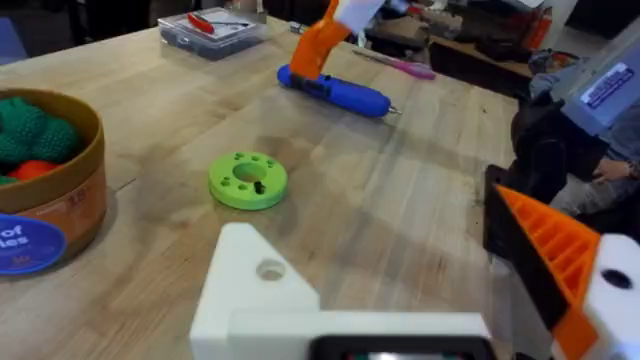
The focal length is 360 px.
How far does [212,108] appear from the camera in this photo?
554 millimetres

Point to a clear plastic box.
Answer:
(206, 44)

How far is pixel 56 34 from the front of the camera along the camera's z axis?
2524 mm

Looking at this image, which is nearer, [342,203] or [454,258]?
[454,258]

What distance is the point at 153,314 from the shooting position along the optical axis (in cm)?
28.6

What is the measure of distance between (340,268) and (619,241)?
0.851 feet

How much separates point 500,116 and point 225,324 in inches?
32.38

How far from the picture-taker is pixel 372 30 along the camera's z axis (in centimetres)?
139.4

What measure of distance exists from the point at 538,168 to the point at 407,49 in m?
1.069

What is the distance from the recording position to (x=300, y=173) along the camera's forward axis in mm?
470

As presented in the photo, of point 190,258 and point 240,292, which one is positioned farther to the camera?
point 190,258

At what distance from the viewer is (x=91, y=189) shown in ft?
0.953

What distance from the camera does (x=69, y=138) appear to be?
0.308 metres

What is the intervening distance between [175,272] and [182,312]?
0.040 metres

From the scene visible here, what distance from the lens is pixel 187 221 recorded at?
14.49 inches

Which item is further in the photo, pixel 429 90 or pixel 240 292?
pixel 429 90

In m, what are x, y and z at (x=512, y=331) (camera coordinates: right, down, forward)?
(0.184, 0.139, 0.343)

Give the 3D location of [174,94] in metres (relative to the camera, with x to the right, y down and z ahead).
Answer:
(-0.220, -0.138, 0.563)
